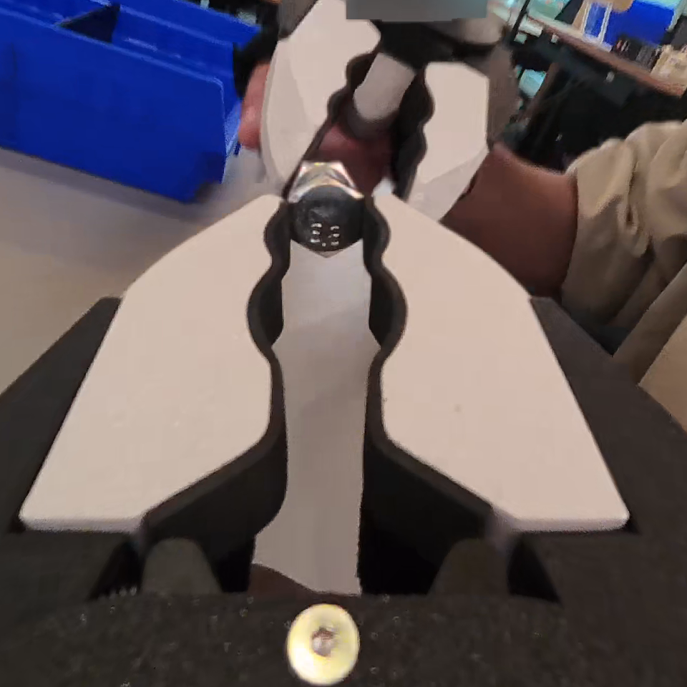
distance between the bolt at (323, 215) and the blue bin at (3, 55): 34.8cm
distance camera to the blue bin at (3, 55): 34.5cm
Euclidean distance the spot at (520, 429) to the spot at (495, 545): 1.5cm
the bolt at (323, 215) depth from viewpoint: 12.7cm
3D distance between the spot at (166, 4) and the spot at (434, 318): 55.2cm
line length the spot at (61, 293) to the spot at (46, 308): 1.4cm
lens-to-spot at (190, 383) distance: 8.0cm
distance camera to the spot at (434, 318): 9.1cm
